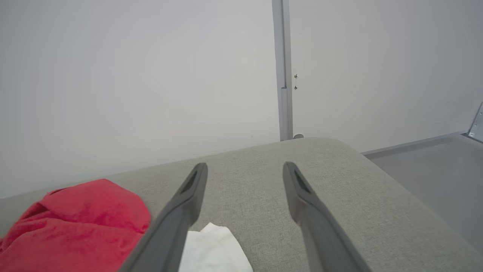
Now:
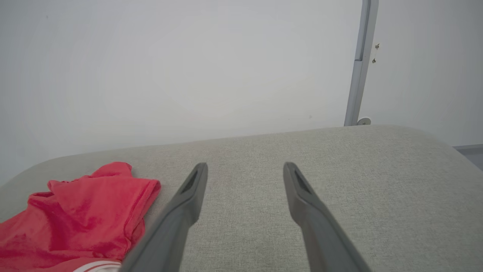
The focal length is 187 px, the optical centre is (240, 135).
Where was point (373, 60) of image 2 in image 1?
[295, 87]
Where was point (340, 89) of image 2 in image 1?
[271, 112]
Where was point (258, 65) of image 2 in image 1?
[199, 96]
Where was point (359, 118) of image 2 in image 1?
[294, 134]
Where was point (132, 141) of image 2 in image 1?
[77, 176]
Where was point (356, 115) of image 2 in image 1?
[291, 132]
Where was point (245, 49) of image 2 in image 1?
[186, 83]
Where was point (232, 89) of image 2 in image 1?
[177, 117]
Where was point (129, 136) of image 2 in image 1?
[73, 171]
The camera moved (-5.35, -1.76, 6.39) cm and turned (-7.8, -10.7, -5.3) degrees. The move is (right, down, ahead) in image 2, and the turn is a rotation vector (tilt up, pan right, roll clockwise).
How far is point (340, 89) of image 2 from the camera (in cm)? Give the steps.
Match in image 1: (271, 112)
Lens distortion: small
Corrected for the turn = (271, 112) rotated by (7.8, 10.7, 5.3) degrees = (313, 89)
Parallax in x = 313 - 340 = -27 px
Pixels from centre = 313 - 240 = 73 px
Depth = (focal length × move right - pixels from centre × move ahead) / parallax = (187 × (-5.35) - 73 × 6.39) / (-27) = (-1000.45 - 466.47) / (-27) = -1466.92 / (-27) = 54.3 cm
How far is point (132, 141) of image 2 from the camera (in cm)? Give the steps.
Match in image 1: (77, 176)
Lens distortion: small
Corrected for the turn = (77, 176) rotated by (7.8, 10.7, 5.3) degrees = (131, 135)
Parallax in y = 135 - 141 = -6 px, too small to triangulate
Depth by eye ≈ 65.2 cm
